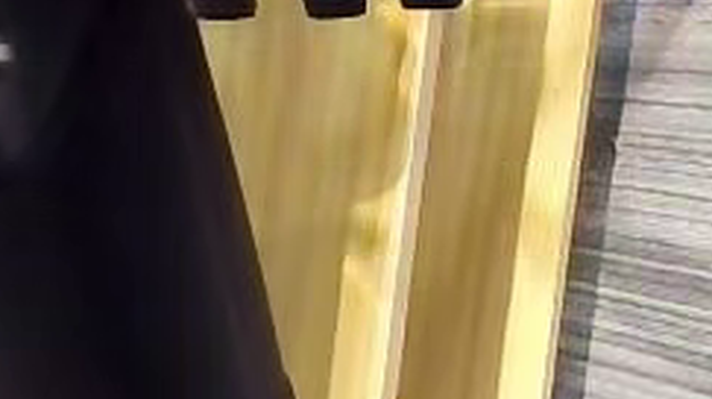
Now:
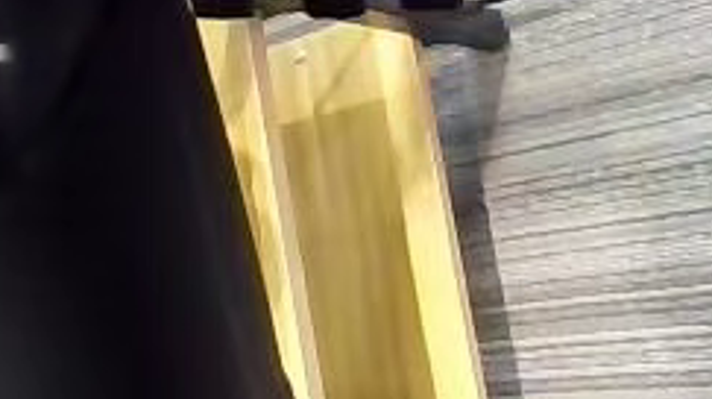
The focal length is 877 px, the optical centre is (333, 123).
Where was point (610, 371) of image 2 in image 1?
[687, 344]
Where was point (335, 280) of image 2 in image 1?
[444, 174]
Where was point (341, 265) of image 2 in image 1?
[454, 162]
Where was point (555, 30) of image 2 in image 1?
out of view
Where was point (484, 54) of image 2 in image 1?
out of view
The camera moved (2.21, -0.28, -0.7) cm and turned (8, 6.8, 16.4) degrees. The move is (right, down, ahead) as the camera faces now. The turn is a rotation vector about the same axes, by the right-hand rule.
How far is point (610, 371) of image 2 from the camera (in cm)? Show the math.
Match in image 1: (687, 344)
Lens distortion: small
With the camera's turn undone = (687, 344) rotated by (-8, -6.8, -16.4) degrees = (647, 369)
Parallax in x = 647 - 610 = 37 px
Pixels from centre = 647 - 333 = 314 px
Depth = (focal length × move right - pixels from centre × move ahead) / parallax = (877 × 2.21 - 314 × (-0.7)) / 37 = (1938.17 - (-219.8)) / 37 = 2157.97 / 37 = 58.3 cm
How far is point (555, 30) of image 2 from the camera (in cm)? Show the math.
Match in image 1: out of view, so can't triangulate
Depth by eye ≈ 60.7 cm
